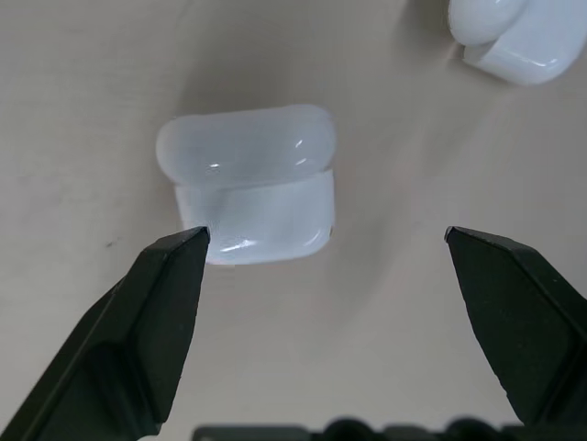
**Question:** For pixel (153, 295) and pixel (540, 69), whose distance to the camera is larger? Answer in a sentence.
**Answer:** Of pixel (153, 295) and pixel (540, 69), the more distant from the viewpoint is pixel (540, 69).

**Question:** Of the two, pixel (51, 271) and pixel (536, 23), which is closest to the camera? Answer in a sentence.
**Answer:** The nearer to the camera, of pixel (51, 271) and pixel (536, 23), is pixel (536, 23).

**Question:** please estimate depth for pixel (323, 175)
Give it in cm. Round it. Answer in a sentence.
**Answer:** From the viewpoint of this photo, pixel (323, 175) is 11 centimeters away.

**Question:** Distance of the closed white case at (248, 188) relative to pixel (51, 271)? Give it in cm. Round it. Answer in a sentence.
**Answer:** The segment joining pixel (51, 271) and the closed white case at (248, 188) has a length of 8 centimeters.

**Question:** camera to the closed white case at (248, 188) distance pls
Give it in cm. Round it. Answer in a sentence.
**Answer:** The range from the camera to the closed white case at (248, 188) is 10 centimeters.

**Question:** Give the depth of pixel (228, 21) relative to the camera. Give it in cm. Round it. Tell me briefly.
**Answer:** The range from the camera to pixel (228, 21) is 10 centimeters.

**Question:** Estimate depth: pixel (247, 254). Give it in cm. Round it. Tell me briefly.
**Answer:** The range from the camera to pixel (247, 254) is 11 centimeters.

**Question:** Quick check: how far is pixel (153, 295) from pixel (323, 175)? Give it in cm. Round it. Tell me briefly.
**Answer:** From pixel (153, 295) to pixel (323, 175) it is 6 centimeters.

